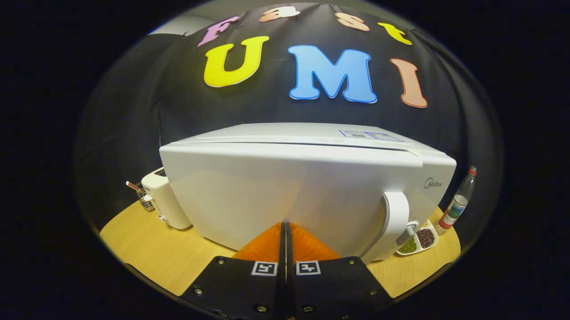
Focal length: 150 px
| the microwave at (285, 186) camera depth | 0.119 m |
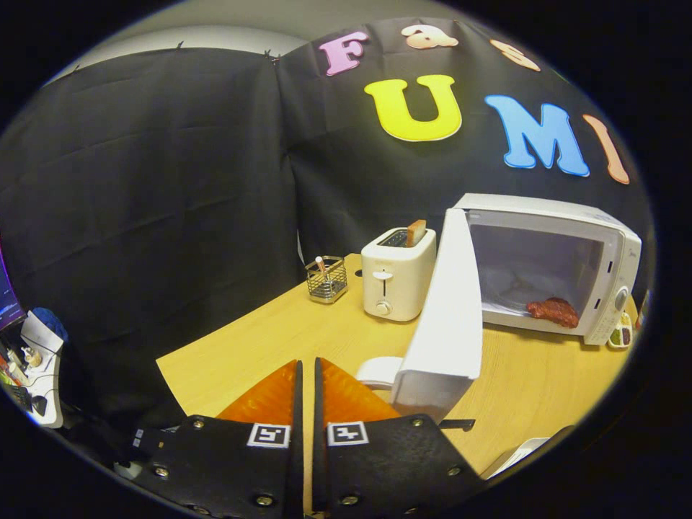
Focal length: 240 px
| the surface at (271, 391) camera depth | 0.095 m |
